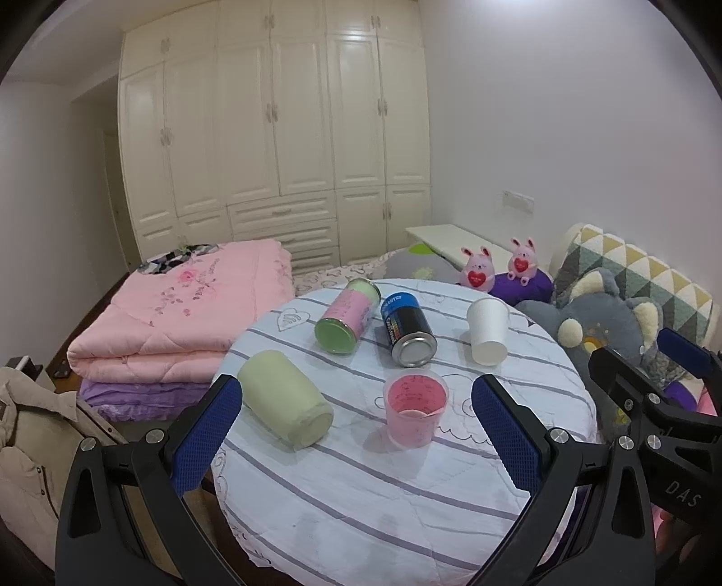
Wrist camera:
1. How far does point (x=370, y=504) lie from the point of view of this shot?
20.9 cm.
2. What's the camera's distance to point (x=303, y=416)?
25.3 cm.
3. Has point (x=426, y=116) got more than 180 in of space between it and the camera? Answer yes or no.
No.
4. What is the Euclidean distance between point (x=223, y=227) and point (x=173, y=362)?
133.5 cm.
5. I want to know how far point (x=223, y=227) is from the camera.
181.5 cm.
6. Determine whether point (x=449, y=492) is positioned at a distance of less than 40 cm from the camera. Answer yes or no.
Yes.
